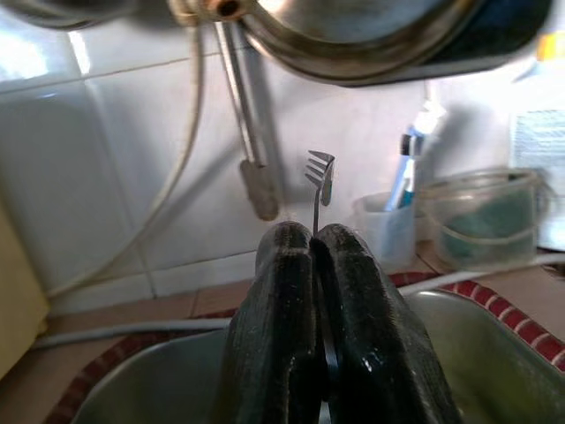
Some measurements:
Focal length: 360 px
Q: Please report the distance between the lens and the surface at (x=478, y=102). Use inches. Digits only.
A: 17.1
Q: depth from camera for the surface at (x=353, y=193)
Use inches. Digits only.
A: 17.7
Q: Which is the closer of the two, the surface at (x=342, y=329) or the surface at (x=460, y=132)?
A: surface at (x=342, y=329)
Q: Find the depth of the surface at (x=57, y=22). Use inches. Digits only.
A: 13.6
Q: Estimate, in the real 3D scene, the distance from the surface at (x=342, y=329) to the surface at (x=353, y=193). Use inches. Digits only.
A: 15.6
